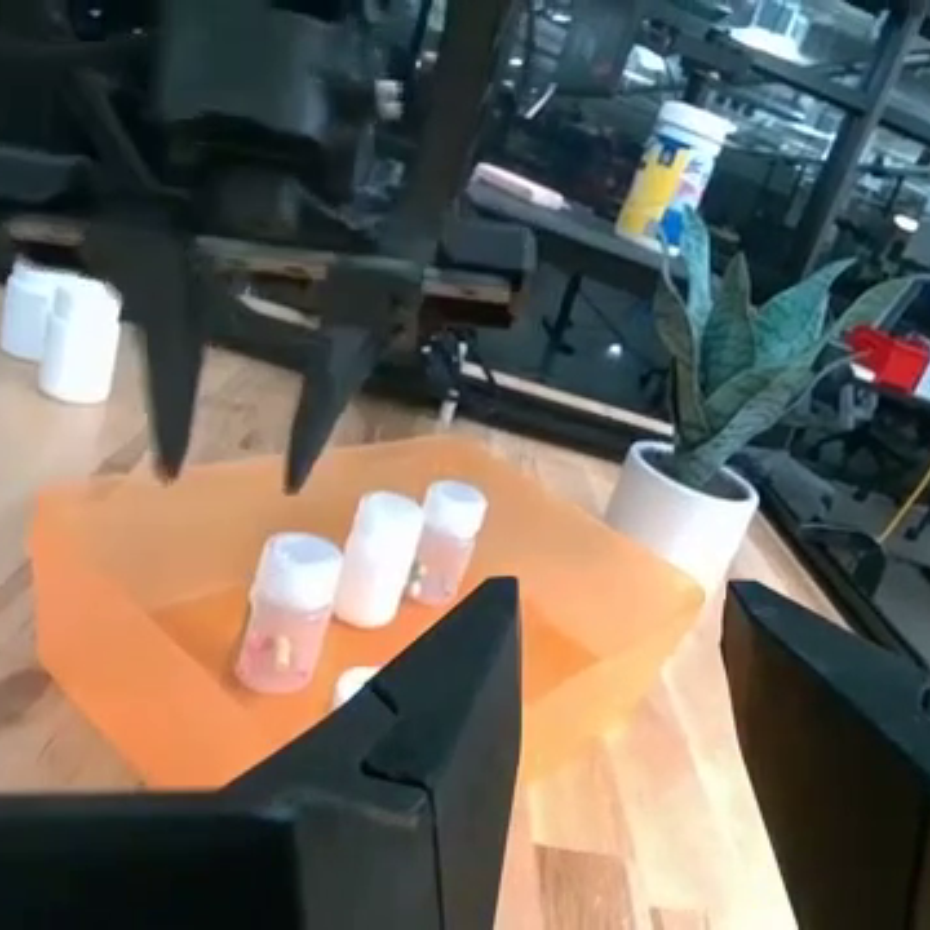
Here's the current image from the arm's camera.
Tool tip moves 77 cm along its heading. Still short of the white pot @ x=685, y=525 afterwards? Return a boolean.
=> false
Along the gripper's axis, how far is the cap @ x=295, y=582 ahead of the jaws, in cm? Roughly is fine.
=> 20 cm
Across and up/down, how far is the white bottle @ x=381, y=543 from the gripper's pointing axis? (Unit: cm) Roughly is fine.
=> 9 cm to the left; 12 cm down
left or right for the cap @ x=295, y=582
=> left
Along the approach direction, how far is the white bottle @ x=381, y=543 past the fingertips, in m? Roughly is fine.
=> 0.26 m
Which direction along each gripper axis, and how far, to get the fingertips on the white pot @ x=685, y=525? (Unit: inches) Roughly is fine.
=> 3 in to the right; 7 in down; 16 in forward
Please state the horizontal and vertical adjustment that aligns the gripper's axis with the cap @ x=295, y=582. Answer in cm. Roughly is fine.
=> 11 cm to the left; 10 cm down
